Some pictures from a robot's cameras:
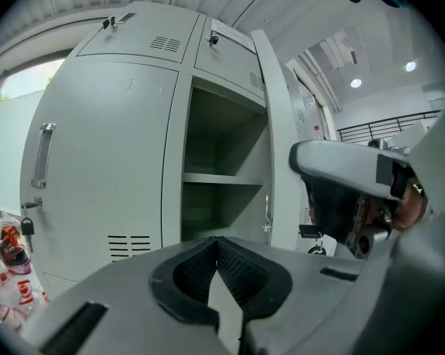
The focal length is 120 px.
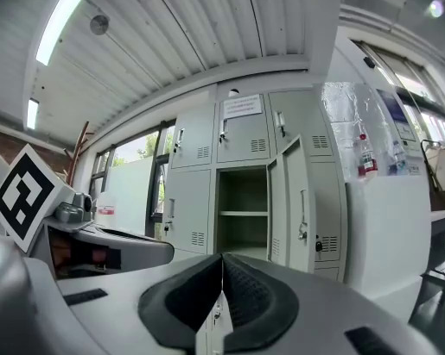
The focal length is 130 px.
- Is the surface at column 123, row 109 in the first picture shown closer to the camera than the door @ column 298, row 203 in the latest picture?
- yes
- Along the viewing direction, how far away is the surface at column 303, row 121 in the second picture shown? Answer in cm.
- approx. 56.5 cm
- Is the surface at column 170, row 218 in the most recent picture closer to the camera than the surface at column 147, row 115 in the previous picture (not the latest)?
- no
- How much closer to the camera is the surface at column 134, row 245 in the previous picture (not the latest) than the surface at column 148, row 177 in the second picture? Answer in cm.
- 171.9 cm
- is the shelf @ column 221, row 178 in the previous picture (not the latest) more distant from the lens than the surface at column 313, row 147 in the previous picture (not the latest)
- yes
